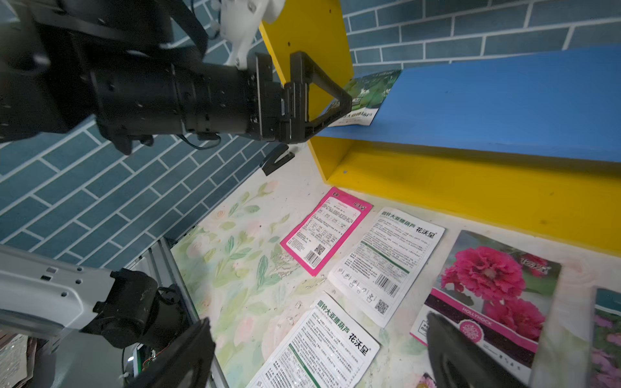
Sorting items by how far they are from the camera, farthest first, does the crimson bloom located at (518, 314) come after the pink-edged packet located at (315, 239)?
Yes.
Suppose this photo were printed on window glass so it reads correctly from indoors. Seen from indoors, is the crimson bloom to the right or left of the pink-edged packet located at (315, 239)?
Right.
If only a small saucer is free to put one down on, which would fit on it less easily, the pink-edged packet located at (315, 239) or the crimson bloom?
The pink-edged packet.
Would 'it's to the left of the pink-edged packet located at (315, 239)' be a correct hint for locating the crimson bloom in this photo?
No.
If a sorter got both items wrong, which would it have put in the 'small' bin: the crimson bloom or the pink-edged packet located at (315, 239)?
The pink-edged packet.
Of the two upright gridlines in a rule-of-thirds overlay, which one, right or left, is closer to the blue board located at (540, 104)?
Right.
